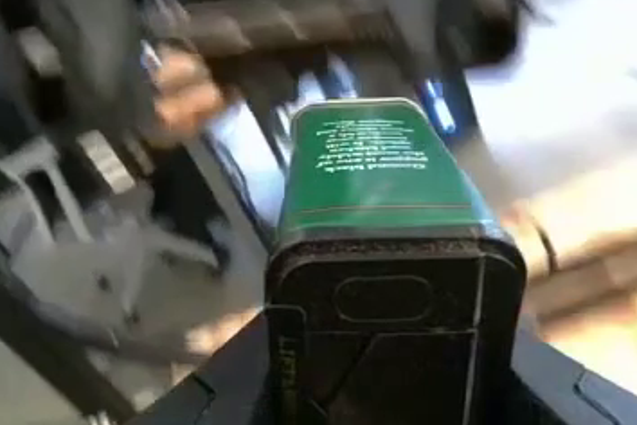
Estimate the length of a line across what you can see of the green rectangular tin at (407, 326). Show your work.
True size ≈ 3.1 cm
Edges: (272, 326), (513, 326)
Size in the image = 513 - 272 = 241 px
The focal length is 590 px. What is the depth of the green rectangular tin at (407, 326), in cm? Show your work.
Distance from the camera = focal length * true size / size in the image = 590 * 3.1 / 241 = 7.6 cm
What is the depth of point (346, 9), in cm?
20.9
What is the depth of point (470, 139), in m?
2.502
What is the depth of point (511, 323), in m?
0.075
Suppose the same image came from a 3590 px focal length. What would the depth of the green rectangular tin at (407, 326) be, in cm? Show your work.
Distance from the camera = focal length * true size / size in the image = 3590 * 3.1 / 241 = 46.2 cm
